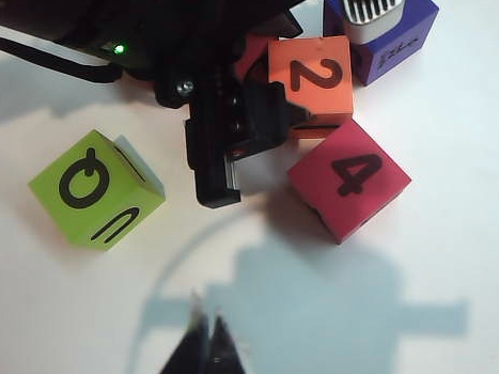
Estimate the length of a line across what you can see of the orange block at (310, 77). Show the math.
True span ≈ 6.6 cm
Endpoints: (308, 39), (314, 137)
Apparent span = √((314 − 308)² + (137 − 39)²) = 98 px
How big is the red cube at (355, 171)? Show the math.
True span ≈ 5.2 cm
Endpoints: (313, 207), (382, 149)
Apparent span = √((382 − 313)² + (207 − 149)²) = 90 px
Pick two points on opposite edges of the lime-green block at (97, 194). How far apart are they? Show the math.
True span ≈ 6.6 cm
Endpoints: (63, 153), (128, 231)
Apparent span = √((128 − 63)² + (231 − 153)²) = 102 px
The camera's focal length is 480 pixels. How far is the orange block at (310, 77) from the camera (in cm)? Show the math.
Distance = focal length × true span ÷ apparent span = 480 × 6.6 ÷ 98 = 32.3 cm
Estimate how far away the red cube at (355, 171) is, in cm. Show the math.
Distance = focal length × true span ÷ apparent span = 480 × 5.2 ÷ 90 = 27.7 cm
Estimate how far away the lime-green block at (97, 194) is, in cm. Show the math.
Distance = focal length × true span ÷ apparent span = 480 × 6.6 ÷ 102 = 31.1 cm
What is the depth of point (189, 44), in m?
0.20
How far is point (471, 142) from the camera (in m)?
0.32
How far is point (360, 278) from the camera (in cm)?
30.7
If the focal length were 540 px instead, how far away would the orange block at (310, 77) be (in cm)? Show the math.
Distance = focal length × true span ÷ apparent span = 540 × 6.6 ÷ 98 = 36.4 cm
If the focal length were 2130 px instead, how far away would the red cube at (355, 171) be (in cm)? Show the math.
Distance = focal length × true span ÷ apparent span = 2130 × 5.2 ÷ 90 = 123.1 cm
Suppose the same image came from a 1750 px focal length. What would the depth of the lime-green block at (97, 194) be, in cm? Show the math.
Distance = focal length × true span ÷ apparent span = 1750 × 6.6 ÷ 102 = 113.2 cm
